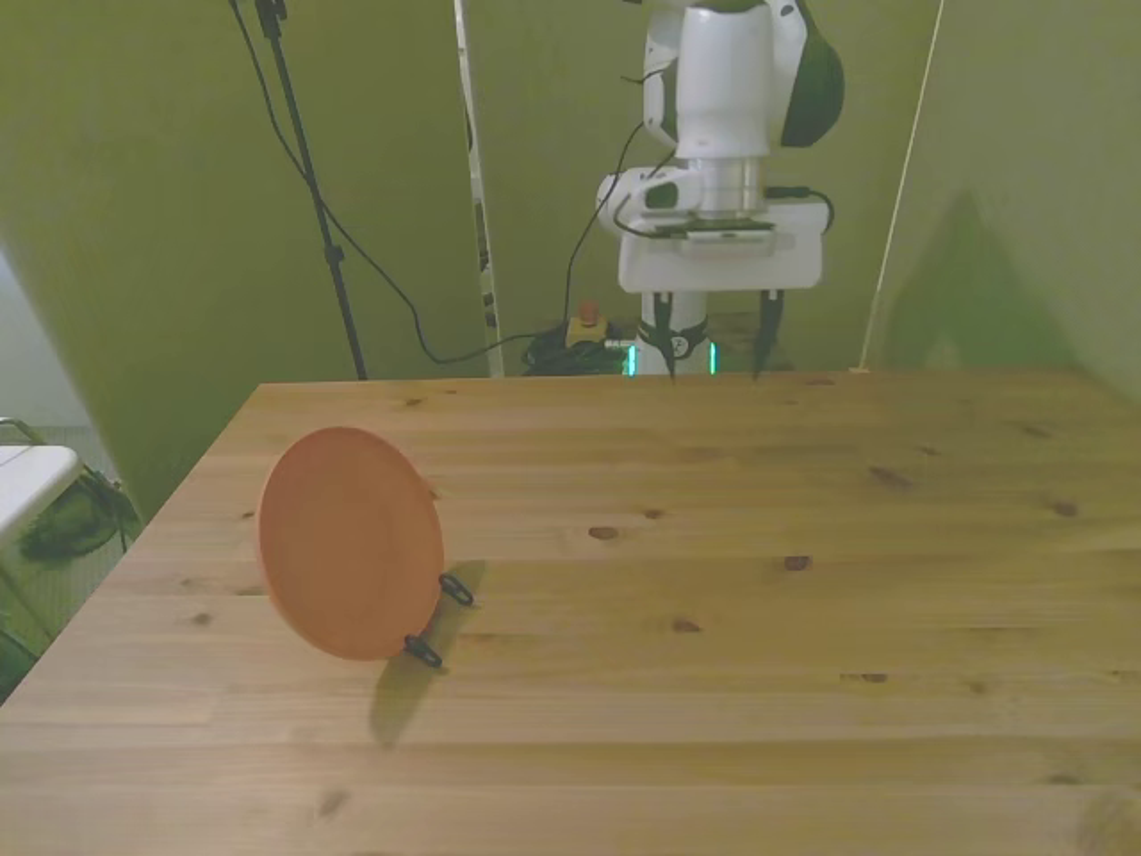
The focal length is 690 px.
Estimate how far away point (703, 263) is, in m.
0.690
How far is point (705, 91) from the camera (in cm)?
60.7
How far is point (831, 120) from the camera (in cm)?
69.5
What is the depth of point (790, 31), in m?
0.718
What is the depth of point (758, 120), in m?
0.615
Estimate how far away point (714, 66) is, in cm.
59.6
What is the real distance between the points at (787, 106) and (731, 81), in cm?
11.1
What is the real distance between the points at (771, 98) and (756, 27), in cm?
5.9
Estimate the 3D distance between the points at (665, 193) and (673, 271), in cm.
7.9
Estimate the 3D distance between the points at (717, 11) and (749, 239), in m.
0.200
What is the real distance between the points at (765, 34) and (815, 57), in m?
0.109
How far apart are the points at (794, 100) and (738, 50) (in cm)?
11.6
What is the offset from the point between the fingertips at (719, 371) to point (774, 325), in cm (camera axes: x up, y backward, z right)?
4.5, 3.8, 4.9
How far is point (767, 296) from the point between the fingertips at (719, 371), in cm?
9.7
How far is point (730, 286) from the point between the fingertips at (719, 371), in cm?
10.1
